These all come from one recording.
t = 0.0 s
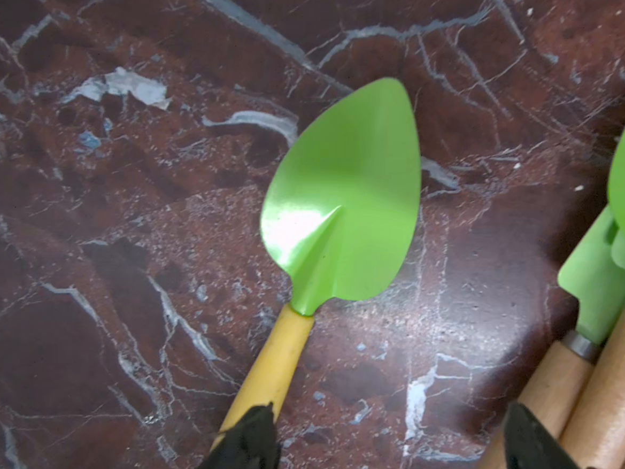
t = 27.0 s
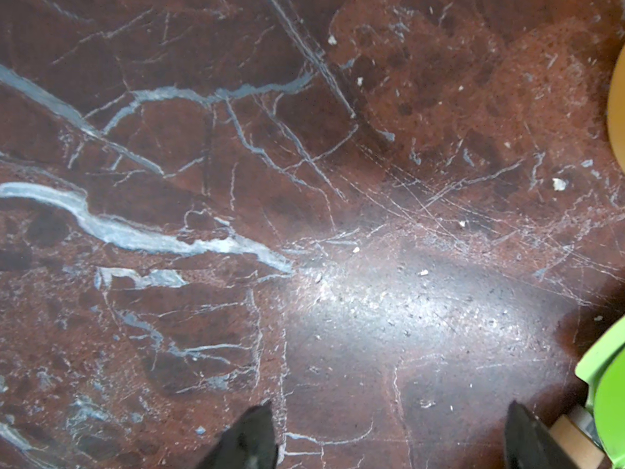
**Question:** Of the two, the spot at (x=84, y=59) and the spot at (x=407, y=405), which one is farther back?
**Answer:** The spot at (x=407, y=405).

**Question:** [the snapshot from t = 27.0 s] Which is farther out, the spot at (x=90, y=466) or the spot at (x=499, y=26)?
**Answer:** The spot at (x=90, y=466).

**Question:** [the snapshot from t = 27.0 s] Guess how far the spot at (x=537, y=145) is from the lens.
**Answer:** 12.4 centimeters.

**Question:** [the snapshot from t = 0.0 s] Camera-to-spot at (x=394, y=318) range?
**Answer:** 18.7 centimeters.

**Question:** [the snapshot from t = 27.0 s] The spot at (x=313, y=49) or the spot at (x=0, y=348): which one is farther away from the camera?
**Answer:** The spot at (x=0, y=348).

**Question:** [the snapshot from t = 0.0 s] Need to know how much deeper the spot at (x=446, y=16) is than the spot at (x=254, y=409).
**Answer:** 4.9 centimeters.

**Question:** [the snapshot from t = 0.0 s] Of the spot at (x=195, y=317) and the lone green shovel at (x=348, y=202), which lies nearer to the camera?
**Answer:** The lone green shovel at (x=348, y=202).

